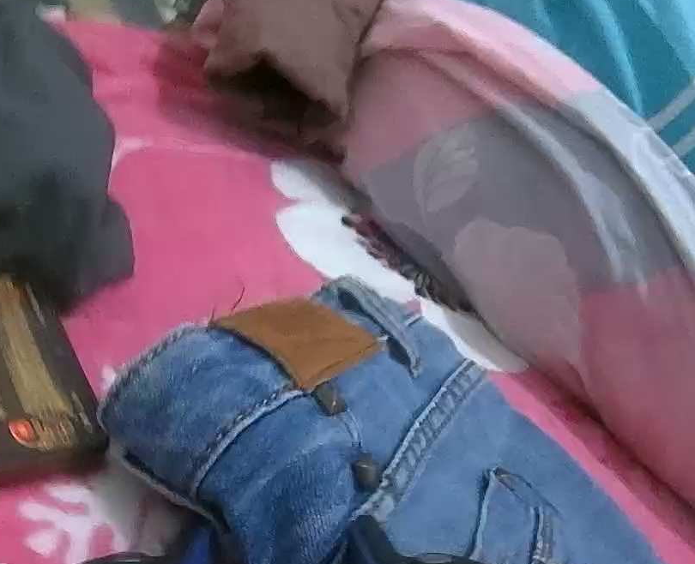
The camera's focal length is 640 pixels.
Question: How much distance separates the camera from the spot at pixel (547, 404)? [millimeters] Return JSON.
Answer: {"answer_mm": 407}

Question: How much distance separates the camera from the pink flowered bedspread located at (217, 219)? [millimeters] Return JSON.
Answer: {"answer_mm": 341}

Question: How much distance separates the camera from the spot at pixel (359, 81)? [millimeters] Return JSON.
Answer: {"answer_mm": 469}

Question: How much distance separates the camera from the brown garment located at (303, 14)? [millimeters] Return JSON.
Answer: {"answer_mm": 431}

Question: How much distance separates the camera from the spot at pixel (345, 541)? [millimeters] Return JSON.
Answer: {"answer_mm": 128}

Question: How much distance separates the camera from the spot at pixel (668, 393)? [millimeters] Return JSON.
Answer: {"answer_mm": 376}

